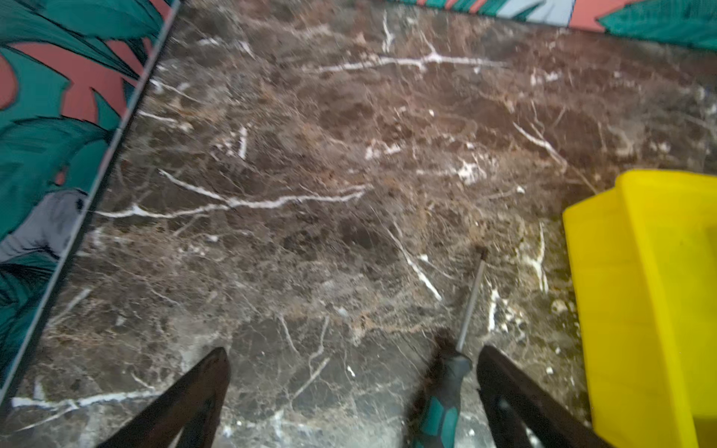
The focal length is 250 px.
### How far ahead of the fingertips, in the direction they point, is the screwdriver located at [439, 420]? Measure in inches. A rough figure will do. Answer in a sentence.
In the pointing direction, the distance still to close between the jaws and the screwdriver located at [439, 420] is 2 in.

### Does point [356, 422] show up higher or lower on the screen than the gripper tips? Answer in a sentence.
Point [356, 422] is lower in the image.

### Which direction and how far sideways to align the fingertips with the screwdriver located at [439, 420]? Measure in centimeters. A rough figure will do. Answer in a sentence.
Lining my fingers up with the screwdriver located at [439, 420] takes a sideways move of 7 cm to the right.

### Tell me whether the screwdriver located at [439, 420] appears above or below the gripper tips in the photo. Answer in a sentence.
In the photo, the screwdriver located at [439, 420] is below the gripper tips.

